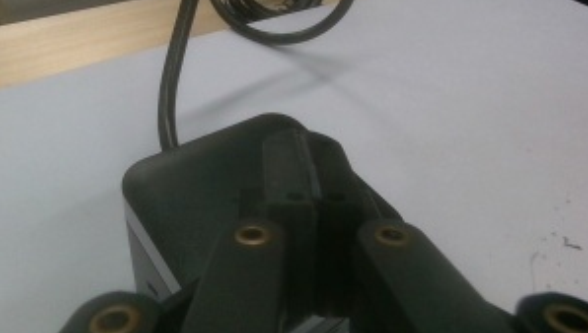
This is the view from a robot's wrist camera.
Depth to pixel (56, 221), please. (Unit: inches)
6.2 in

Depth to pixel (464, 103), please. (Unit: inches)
10.7 in

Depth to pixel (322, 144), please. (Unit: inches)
4.1 in

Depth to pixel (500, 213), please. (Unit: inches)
8.3 in

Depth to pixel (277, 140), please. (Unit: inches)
4.1 in

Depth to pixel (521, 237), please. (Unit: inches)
8.0 in

